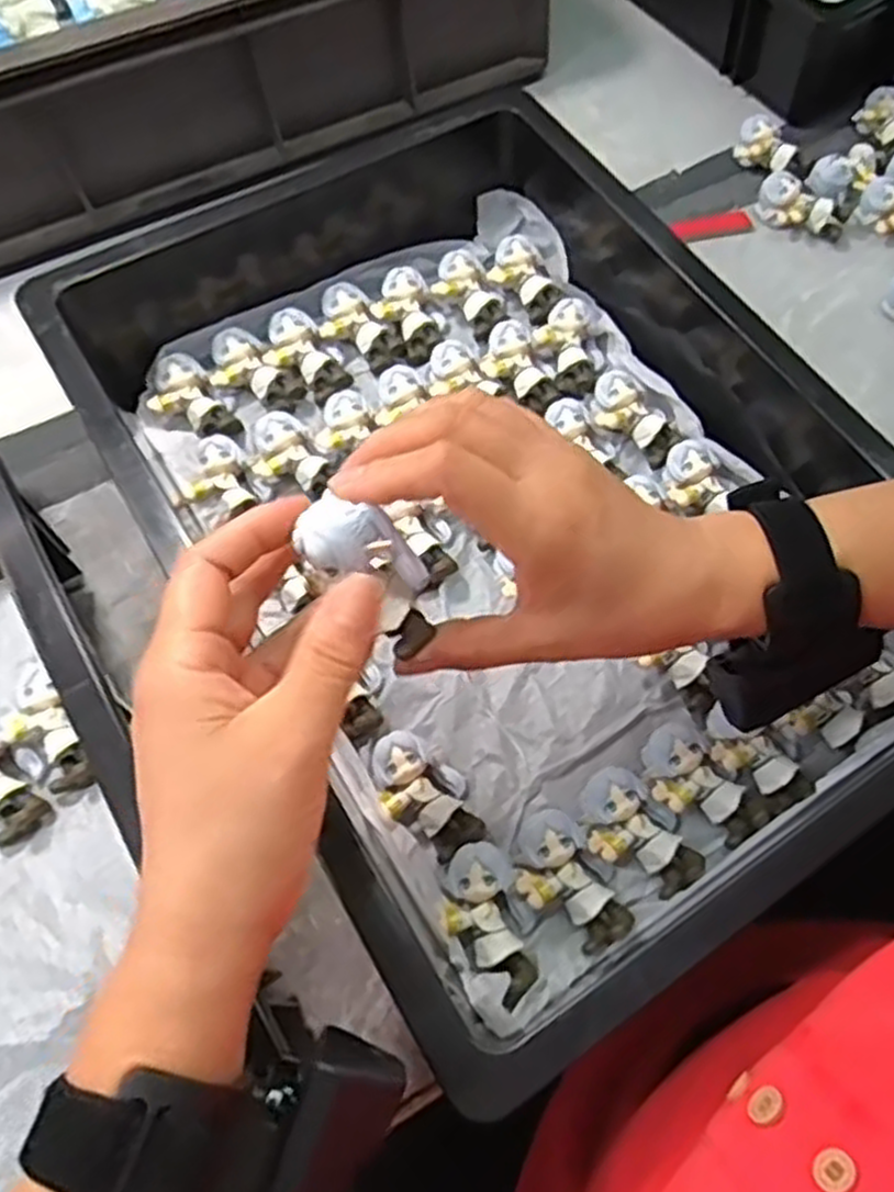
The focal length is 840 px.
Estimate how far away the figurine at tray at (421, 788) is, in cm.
40.3
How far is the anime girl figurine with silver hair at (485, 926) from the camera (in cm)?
36.5
